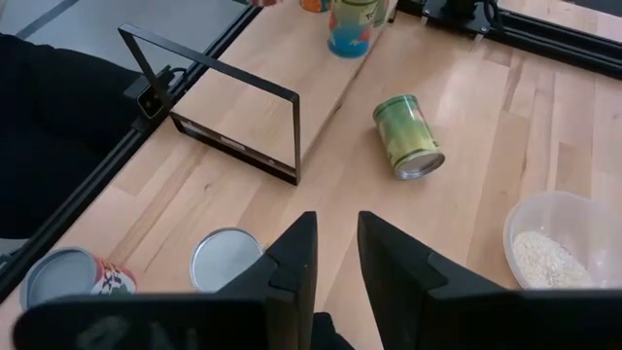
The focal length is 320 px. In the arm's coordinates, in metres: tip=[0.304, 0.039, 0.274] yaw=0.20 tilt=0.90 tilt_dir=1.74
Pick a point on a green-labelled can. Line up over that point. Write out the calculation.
Green-labelled can: pixel (415, 156)
Going straight down, the gripper lands at: (310, 320)
Error right in the picture ≈ 0.129 m
Error up in the picture ≈ 0.182 m
Picture right, in the arm's axes = (cos(yaw), sin(yaw)) = (cos(0.20), sin(0.20)) = (0.980, 0.199)
Picture up, in the arm's axes = (-sin(yaw), cos(yaw)) = (-0.199, 0.980)
Move = error right × picture right + error up × picture up = 0.129 × (0.980, 0.199) + 0.182 × (-0.199, 0.980) = (0.090, 0.204) m
New position = tip + move = (0.304, 0.039) + (0.090, 0.204) = (0.394, 0.243) m
Length of the move = √(0.090² + 0.204²) = 0.223 m
Lined up before moving (within 0.02 m)? 0.223 ≥ 0.02, so no
